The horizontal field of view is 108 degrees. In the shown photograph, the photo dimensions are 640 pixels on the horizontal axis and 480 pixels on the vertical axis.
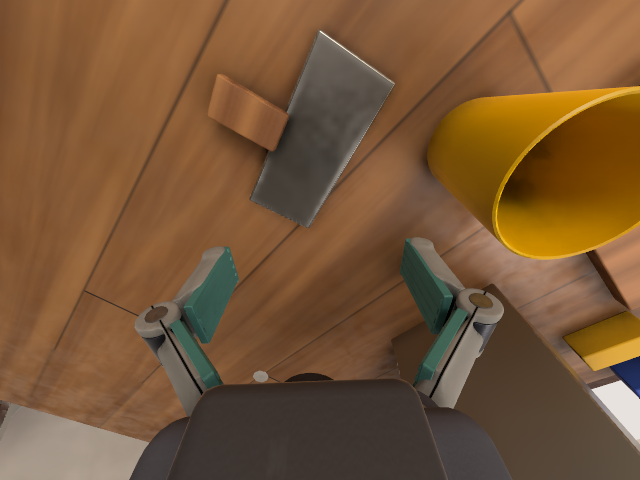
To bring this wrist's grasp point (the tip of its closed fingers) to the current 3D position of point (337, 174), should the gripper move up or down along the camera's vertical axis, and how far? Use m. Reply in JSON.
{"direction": "up", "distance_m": 0.064}

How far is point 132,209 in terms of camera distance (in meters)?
0.22

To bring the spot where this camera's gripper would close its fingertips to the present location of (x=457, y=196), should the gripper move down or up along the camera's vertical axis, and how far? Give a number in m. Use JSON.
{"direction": "up", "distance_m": 0.038}

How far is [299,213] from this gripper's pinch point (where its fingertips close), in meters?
0.08

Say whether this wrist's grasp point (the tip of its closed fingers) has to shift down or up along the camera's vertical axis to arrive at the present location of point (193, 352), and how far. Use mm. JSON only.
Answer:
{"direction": "down", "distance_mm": 26}

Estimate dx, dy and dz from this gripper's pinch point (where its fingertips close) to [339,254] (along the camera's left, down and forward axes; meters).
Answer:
(-0.021, 0.004, 0.105)

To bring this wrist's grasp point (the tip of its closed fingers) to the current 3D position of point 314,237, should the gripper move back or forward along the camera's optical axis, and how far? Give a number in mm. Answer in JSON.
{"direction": "forward", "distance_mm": 95}

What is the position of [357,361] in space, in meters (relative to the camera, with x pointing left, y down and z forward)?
(-0.055, 0.178, 0.343)

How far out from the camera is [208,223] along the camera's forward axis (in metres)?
0.23

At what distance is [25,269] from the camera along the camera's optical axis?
0.26 metres

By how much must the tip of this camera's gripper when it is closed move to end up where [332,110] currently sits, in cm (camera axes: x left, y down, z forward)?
(-1.0, -10.3, 3.1)

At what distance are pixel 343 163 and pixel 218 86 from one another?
0.324 feet

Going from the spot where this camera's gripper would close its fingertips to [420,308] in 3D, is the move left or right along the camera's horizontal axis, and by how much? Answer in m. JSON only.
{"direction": "right", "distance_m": 0.049}

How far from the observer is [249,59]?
15.7cm

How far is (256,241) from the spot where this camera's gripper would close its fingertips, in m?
0.12

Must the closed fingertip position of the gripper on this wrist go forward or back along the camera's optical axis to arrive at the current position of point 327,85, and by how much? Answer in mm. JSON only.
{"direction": "forward", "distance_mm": 23}

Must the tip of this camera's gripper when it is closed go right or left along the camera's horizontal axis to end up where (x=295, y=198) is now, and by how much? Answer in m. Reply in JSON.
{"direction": "left", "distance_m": 0.020}

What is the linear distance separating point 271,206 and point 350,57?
12.2 centimetres

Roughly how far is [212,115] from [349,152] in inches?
3.94

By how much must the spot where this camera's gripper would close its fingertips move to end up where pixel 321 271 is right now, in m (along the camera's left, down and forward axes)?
(-0.003, 0.023, 0.118)
